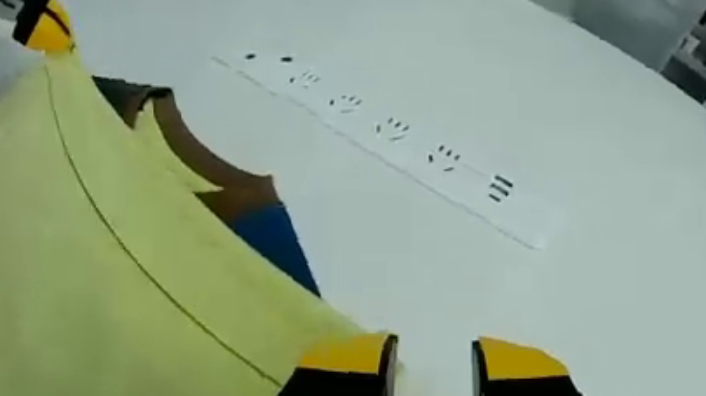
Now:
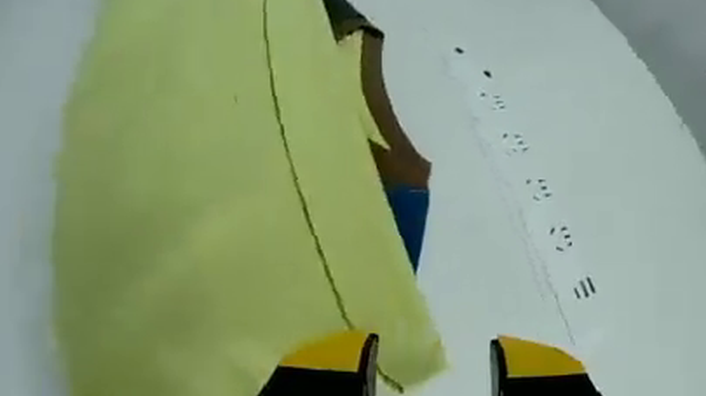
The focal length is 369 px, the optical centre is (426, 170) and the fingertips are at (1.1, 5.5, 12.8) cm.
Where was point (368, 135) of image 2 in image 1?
[194, 188]
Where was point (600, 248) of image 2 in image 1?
[492, 143]
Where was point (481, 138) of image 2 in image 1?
[310, 114]
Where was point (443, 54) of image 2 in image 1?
[237, 68]
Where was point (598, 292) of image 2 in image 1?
[516, 183]
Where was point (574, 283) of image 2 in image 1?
[485, 191]
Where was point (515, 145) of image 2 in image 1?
[347, 105]
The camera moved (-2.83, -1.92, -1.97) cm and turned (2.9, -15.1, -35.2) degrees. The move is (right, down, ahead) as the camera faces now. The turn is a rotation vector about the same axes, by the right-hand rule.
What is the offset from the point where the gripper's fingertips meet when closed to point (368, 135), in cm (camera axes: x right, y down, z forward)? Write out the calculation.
Match in image 1: (194, 188)
Lens distortion: too large to triangulate
Estimated depth ~ 21.8 cm
Right of the camera = (x - centre x) * depth / focal length = (368 - 426) * 21.8 / 369 = -3.4 cm
Down from the camera = (y - centre y) * depth / focal length = (135 - 170) * 21.8 / 369 = -2.1 cm
Offset = (right, down, depth) - fingertips = (-3.4, -2.1, 21.8) - (1.1, 5.5, 12.8) = (-4.5, -7.6, 9.0) cm
Between the fingers? no
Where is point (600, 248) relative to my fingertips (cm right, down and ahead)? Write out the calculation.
Match in image 1: (492, 143)
Lens distortion: too large to triangulate
Estimated depth ~ 27.4 cm
Right of the camera ~ 14.3 cm
Down from the camera ~ 6.4 cm
Offset = (right, down, depth) - fingertips = (14.3, 6.4, 27.4) - (1.1, 5.5, 12.8) = (13.2, 0.9, 14.6) cm
Between the fingers? no
